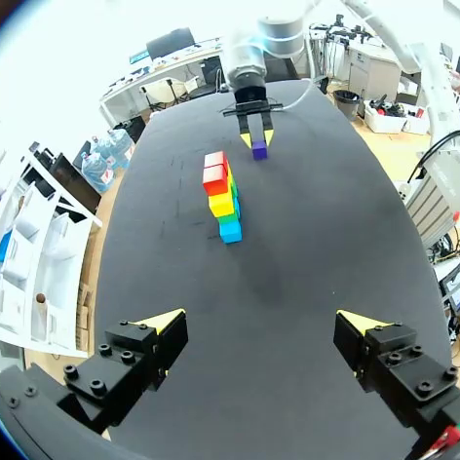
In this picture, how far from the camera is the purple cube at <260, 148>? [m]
0.414 m
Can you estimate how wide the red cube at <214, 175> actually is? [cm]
3.4 cm
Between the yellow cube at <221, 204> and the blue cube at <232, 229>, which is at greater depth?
the blue cube
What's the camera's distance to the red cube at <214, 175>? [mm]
269 mm
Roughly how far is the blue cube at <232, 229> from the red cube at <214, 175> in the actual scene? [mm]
96 mm
